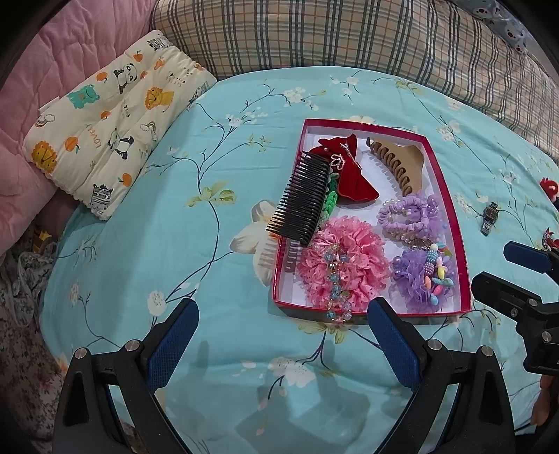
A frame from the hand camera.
Q1. In a NumPy image array indexed as img[row, col] with row 0 at the top, is the row index of the red bow seen at [349, 170] larger than that of the pink flower scrunchie seen at [345, 259]?
Options: no | yes
A1. no

Q2. Taking the top-left corner as the origin, which would have the maximum y pixel coordinate, the red bow seen at [349, 170] or the pink flower scrunchie seen at [345, 259]?
Options: the pink flower scrunchie | the red bow
A2. the pink flower scrunchie

